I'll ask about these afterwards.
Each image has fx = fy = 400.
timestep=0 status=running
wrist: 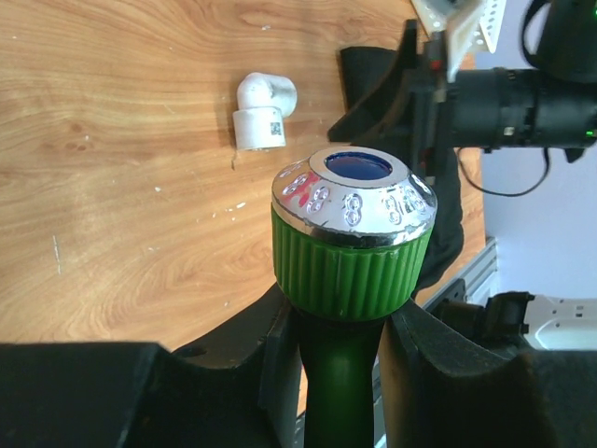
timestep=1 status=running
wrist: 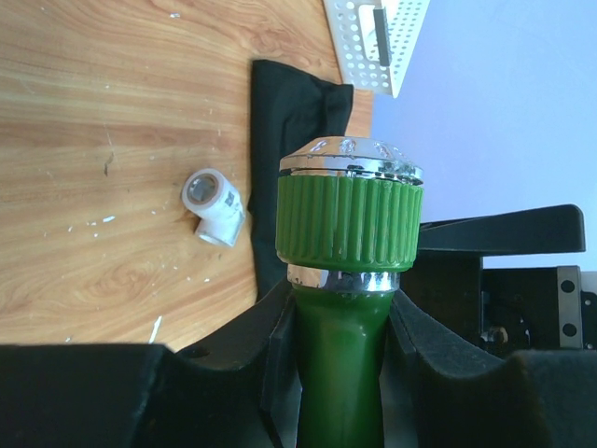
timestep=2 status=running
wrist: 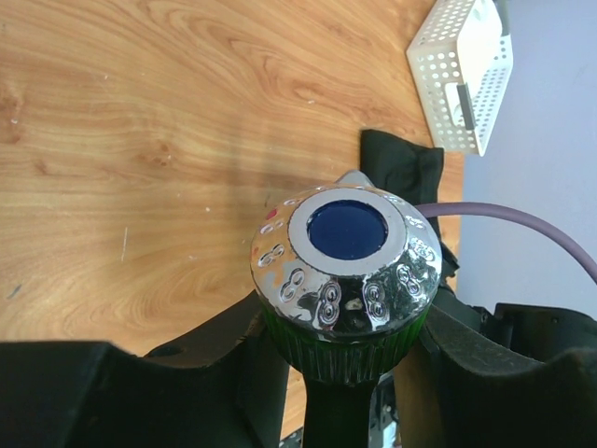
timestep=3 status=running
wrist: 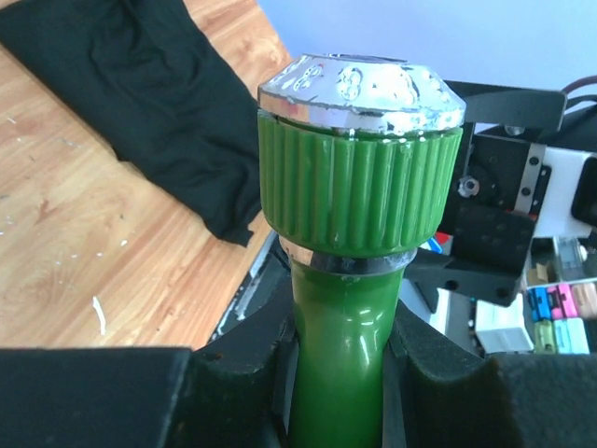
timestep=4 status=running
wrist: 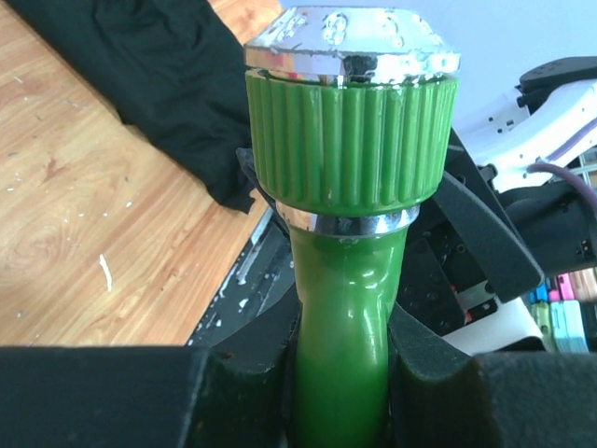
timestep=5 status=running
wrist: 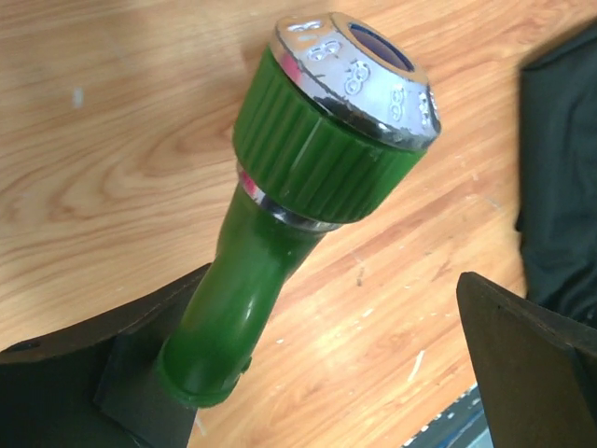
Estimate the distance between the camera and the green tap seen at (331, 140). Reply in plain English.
In camera coordinates, the green tap seen at (331, 140) has a depth of 2.8 inches.
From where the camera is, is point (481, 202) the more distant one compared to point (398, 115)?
Yep
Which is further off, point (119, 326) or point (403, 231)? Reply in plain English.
Ranking point (119, 326) and point (403, 231) by depth, the farther comes out as point (403, 231).
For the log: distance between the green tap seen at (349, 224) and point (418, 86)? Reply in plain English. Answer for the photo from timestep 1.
The estimated distance from point (418, 86) to the green tap seen at (349, 224) is 30.6 inches.
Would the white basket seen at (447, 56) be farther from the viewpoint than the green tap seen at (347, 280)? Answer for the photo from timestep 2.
Yep
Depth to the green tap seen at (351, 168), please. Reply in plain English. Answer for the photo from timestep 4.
The distance from the camera to the green tap seen at (351, 168) comes out to 2.7 inches.
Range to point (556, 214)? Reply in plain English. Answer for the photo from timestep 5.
The distance from the camera to point (556, 214) comes out to 13.1 inches.
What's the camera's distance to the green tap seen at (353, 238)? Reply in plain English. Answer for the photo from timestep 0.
The green tap seen at (353, 238) appears at a camera distance of 3.2 inches.
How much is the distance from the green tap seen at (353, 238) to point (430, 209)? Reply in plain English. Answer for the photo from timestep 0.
The direct distance between the green tap seen at (353, 238) and point (430, 209) works out to 0.8 inches.
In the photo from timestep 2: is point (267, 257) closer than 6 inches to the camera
Yep
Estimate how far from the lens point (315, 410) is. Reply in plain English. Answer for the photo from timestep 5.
The distance between the lens and point (315, 410) is 12.1 inches.
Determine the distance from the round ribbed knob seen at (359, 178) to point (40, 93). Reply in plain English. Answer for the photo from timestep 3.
The real-world distance between the round ribbed knob seen at (359, 178) and point (40, 93) is approximately 16.2 inches.
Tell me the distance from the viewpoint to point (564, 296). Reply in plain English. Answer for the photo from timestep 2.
The depth of point (564, 296) is 29.7 inches.
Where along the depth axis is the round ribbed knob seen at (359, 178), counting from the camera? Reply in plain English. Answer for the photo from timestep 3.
Looking through the camera, the round ribbed knob seen at (359, 178) is about 2.8 inches away.
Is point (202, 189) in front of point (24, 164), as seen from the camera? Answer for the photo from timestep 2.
Nope
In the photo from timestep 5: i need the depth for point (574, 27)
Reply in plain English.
Relative to the camera, point (574, 27) sits at a depth of 10.8 inches.
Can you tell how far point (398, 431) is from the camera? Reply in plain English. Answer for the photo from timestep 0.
From the lens, point (398, 431) is about 2.9 inches away.
